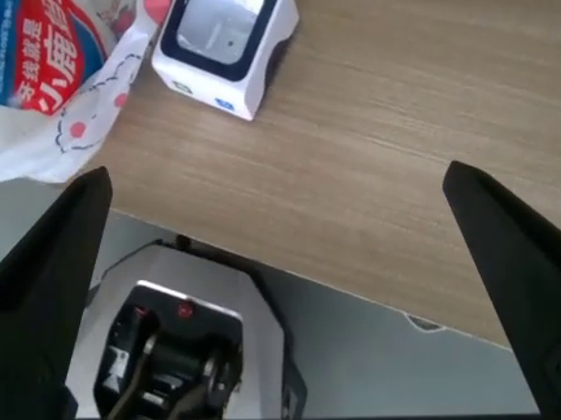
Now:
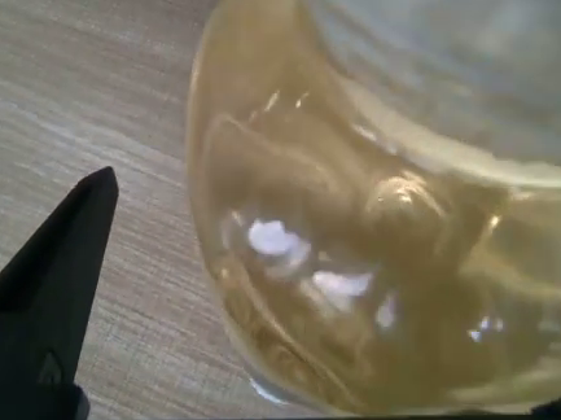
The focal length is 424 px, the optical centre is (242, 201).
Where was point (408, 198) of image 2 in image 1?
out of view
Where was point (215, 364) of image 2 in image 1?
out of view
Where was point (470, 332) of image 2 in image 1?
out of view
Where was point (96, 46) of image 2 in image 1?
[465, 38]
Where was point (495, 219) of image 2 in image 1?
out of view
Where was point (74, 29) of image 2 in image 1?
[447, 29]
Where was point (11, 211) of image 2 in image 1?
[446, 141]
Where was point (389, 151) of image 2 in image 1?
out of view
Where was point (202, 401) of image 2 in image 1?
out of view
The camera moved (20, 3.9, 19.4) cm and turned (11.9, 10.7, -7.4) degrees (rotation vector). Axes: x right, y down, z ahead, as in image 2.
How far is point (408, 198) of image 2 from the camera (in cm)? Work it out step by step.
Same point in image 1: out of view, so can't triangulate
Estimated depth ~ 18.1 cm
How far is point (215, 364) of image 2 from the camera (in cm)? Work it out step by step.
Same point in image 1: out of view, so can't triangulate
Estimated depth ~ 15.9 cm
